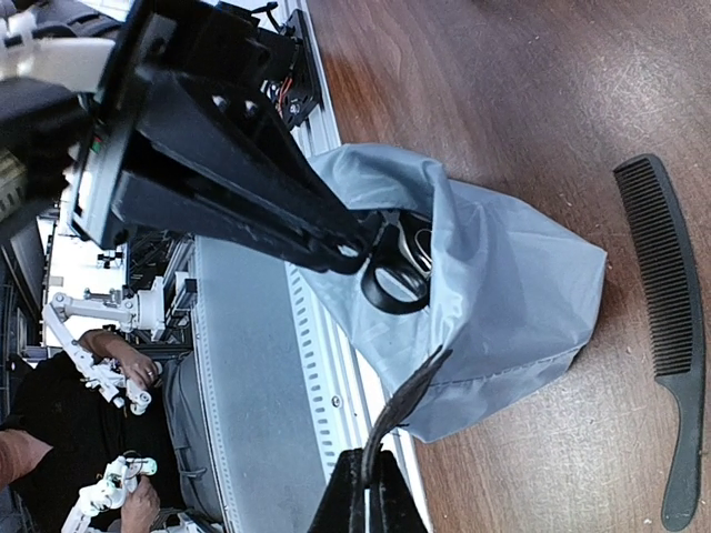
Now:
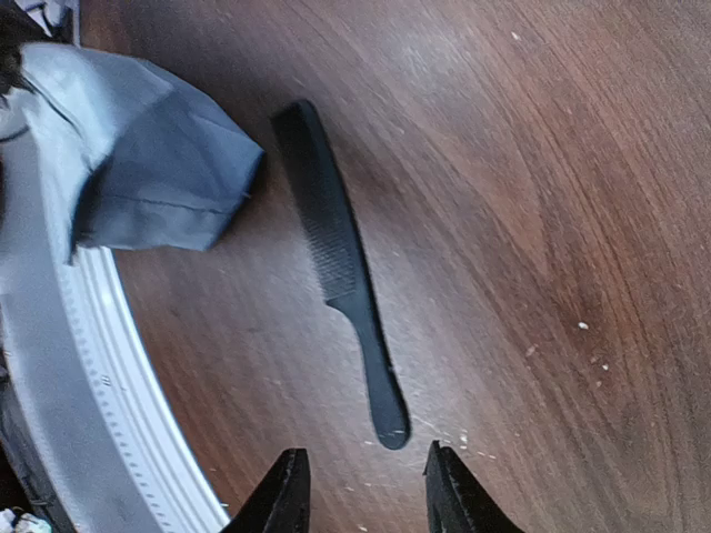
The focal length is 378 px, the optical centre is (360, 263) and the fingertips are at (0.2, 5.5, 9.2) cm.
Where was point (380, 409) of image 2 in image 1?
[675, 491]
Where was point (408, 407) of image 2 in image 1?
[701, 493]
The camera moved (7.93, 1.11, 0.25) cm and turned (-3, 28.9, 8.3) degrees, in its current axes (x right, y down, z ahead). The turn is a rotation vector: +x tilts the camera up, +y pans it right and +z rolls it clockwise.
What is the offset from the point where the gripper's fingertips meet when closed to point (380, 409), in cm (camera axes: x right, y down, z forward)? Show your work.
Same point in image 1: (675, 491)
Lens distortion: too large to triangulate
Depth: about 17.7 cm
Right of the camera: about 1.0 cm
Down from the camera: about 7.2 cm
Offset = (right, down, depth) - fingertips = (1.0, 7.2, 17.7) - (0.2, 5.5, 9.2) = (0.8, 1.7, 8.5) cm
Between the fingers? no
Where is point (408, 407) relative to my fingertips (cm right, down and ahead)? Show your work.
Same point in image 1: (701, 493)
Lens distortion: too large to triangulate
Depth: about 17.2 cm
Right of the camera: about 2.3 cm
Down from the camera: about 6.9 cm
Offset = (right, down, depth) - fingertips = (2.3, 6.9, 17.2) - (0.2, 5.5, 9.2) = (2.1, 1.4, 8.0) cm
Between the fingers? no
